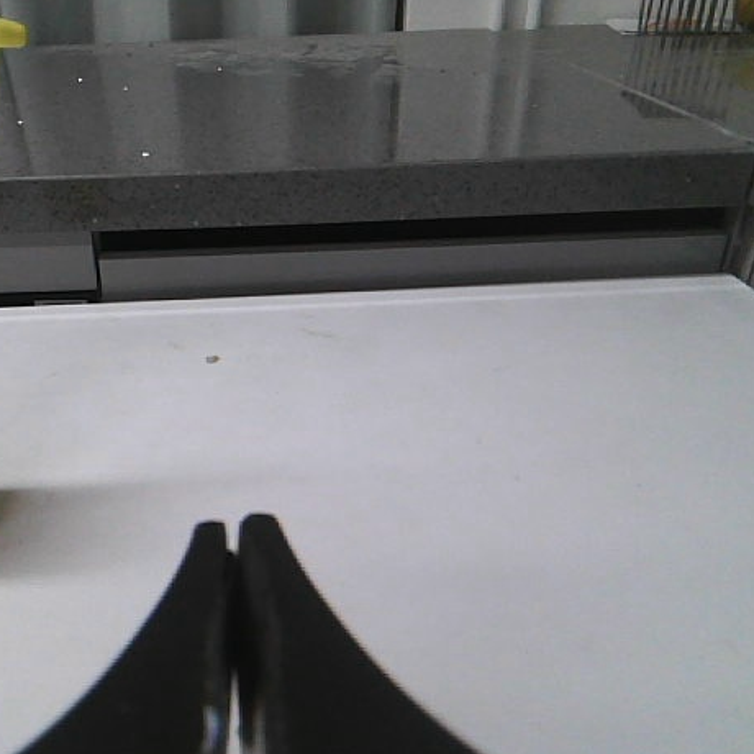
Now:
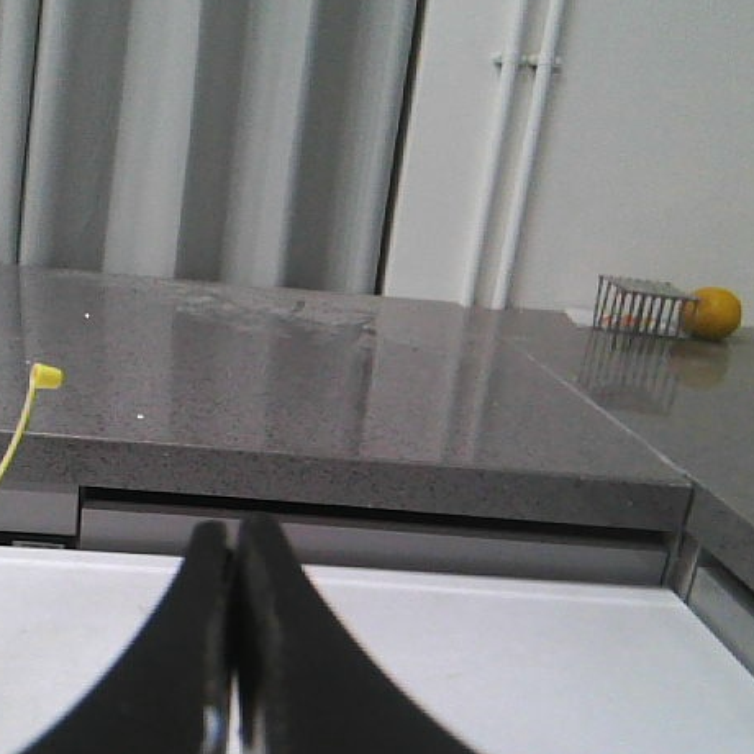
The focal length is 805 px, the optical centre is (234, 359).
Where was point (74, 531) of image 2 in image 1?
[94, 285]
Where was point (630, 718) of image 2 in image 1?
[690, 385]
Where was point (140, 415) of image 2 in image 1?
[145, 153]
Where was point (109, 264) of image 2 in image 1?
[100, 36]
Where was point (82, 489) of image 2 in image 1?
[95, 236]
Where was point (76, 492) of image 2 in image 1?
[89, 242]
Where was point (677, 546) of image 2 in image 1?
[738, 228]
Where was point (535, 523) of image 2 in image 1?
[582, 223]
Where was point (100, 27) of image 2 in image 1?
out of view
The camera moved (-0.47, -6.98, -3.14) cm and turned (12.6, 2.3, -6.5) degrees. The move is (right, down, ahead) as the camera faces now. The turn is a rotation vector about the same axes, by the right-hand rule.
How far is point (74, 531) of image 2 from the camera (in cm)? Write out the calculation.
Match in image 1: (94, 285)
Lens distortion: small
With the camera's turn undone = (94, 285) rotated by (-12.6, -2.3, 6.5) degrees = (59, 445)
Parallax in y = 445 - 531 = -86 px
Pixels from centre = 445 - 359 = 86 px
Depth = (focal length * move down - pixels from centre * move ahead) / parallax = (805 * (-6.98) - 86 * (-3.14)) / (-86) = (-5618.9 - (-270.04)) / (-86) = -5348.86 / (-86) = 62.2 cm
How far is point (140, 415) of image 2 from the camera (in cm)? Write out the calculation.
Match in image 1: (145, 153)
Lens distortion: small
With the camera's turn undone = (145, 153) rotated by (-12.6, -2.3, 6.5) degrees = (129, 323)
Parallax in y = 323 - 415 = -92 px
Pixels from centre = 323 - 359 = -36 px
Depth = (focal length * move down - pixels from centre * move ahead) / parallax = (805 * (-6.98) - (-36) * (-3.14)) / (-92) = (-5618.9 - 113.04) / (-92) = -5731.94 / (-92) = 62.3 cm
